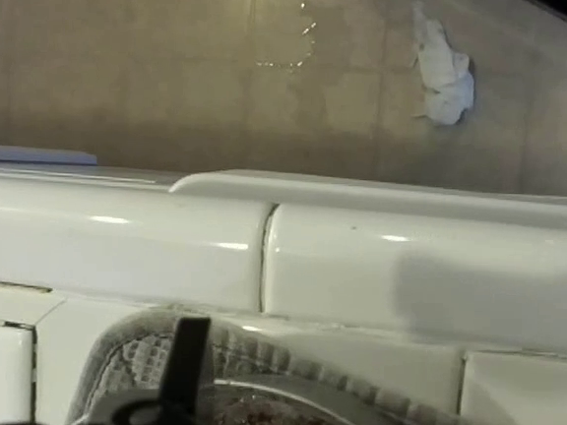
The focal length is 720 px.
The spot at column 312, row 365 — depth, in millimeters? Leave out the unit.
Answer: 263
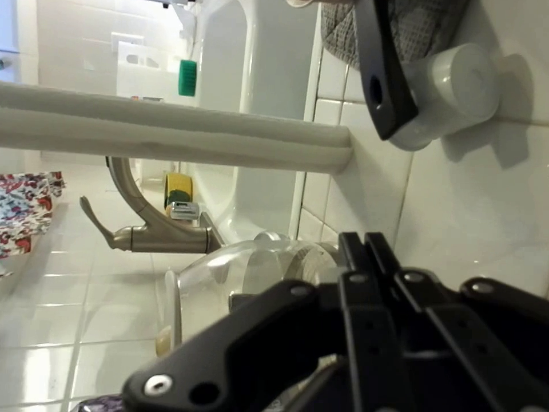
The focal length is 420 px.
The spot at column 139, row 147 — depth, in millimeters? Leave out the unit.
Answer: 298
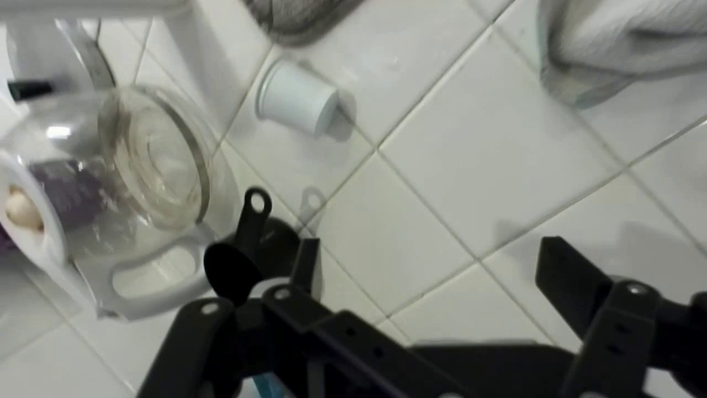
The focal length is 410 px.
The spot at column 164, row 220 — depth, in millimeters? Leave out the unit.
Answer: 391
